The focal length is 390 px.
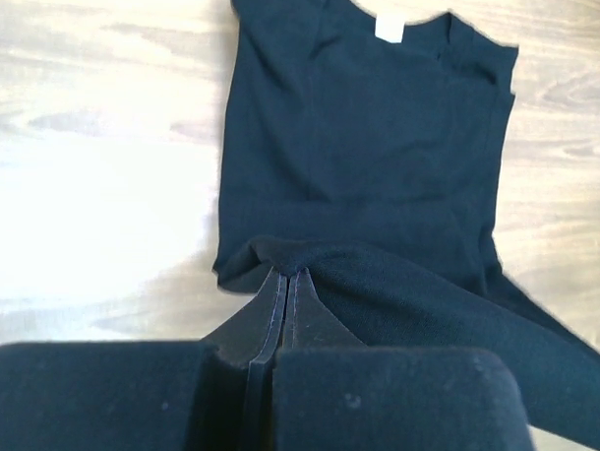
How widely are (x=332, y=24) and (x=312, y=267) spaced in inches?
10.32

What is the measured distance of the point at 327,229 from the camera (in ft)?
1.04

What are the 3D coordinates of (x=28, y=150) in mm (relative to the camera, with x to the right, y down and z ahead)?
(-191, -53, 272)

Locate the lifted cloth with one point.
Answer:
(433, 312)

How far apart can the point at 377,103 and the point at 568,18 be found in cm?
27.9

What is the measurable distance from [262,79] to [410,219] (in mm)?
174

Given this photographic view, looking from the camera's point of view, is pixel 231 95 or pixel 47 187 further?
pixel 231 95

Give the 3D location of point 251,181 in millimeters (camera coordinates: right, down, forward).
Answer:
(-39, -35, 310)

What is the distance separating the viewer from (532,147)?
0.40m

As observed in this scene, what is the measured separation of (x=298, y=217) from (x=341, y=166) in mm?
60

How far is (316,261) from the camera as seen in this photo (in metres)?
0.16

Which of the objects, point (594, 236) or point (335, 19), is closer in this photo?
point (335, 19)

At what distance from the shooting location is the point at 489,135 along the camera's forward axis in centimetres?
38.3

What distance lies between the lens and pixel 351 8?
345mm

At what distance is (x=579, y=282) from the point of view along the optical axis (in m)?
0.41

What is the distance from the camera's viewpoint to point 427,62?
0.36 meters

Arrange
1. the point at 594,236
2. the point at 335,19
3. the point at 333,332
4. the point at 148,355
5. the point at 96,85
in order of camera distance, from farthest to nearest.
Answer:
the point at 594,236 → the point at 335,19 → the point at 96,85 → the point at 333,332 → the point at 148,355

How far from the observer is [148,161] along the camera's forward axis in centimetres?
29.4
